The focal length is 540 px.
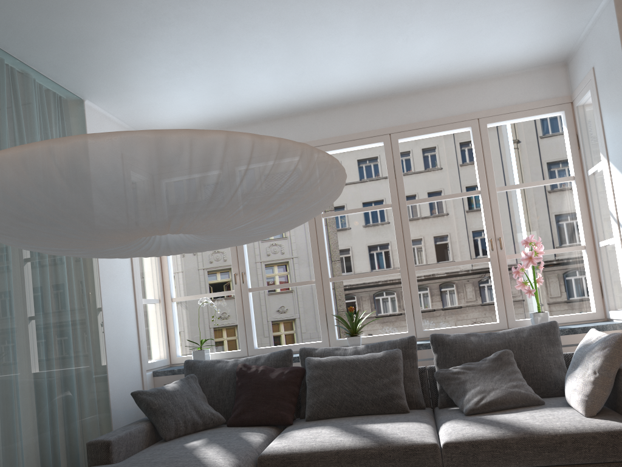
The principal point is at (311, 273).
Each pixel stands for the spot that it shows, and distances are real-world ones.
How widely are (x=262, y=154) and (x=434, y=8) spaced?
2.14m

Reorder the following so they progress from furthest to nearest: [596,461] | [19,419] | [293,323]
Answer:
[293,323] > [19,419] > [596,461]

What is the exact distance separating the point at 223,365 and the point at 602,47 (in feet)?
10.7

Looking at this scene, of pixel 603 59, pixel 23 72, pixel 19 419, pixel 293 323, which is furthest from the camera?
pixel 293 323

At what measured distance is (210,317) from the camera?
64.0m

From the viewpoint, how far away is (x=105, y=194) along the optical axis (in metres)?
1.52

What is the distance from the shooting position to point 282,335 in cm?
6169

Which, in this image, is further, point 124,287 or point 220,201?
point 124,287

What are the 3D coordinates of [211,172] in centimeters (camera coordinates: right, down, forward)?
(-29, -29, 154)

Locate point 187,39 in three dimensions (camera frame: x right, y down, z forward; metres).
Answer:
(-0.73, -1.37, 3.16)

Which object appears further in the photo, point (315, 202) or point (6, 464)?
point (6, 464)

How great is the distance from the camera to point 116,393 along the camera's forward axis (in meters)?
3.72

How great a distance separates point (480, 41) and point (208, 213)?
274cm

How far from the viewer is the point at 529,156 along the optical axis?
5102 cm

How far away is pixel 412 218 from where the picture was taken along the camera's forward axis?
58420mm

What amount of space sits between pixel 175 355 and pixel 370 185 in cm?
5718

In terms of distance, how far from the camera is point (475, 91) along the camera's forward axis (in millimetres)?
4221

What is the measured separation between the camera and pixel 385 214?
195 feet

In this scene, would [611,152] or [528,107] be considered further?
[528,107]

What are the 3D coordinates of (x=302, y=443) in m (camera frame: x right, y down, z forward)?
(-0.04, 0.91, 2.90)

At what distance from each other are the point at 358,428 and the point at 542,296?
51.7 metres

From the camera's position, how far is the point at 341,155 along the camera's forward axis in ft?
201

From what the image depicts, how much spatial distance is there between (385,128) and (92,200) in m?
3.18
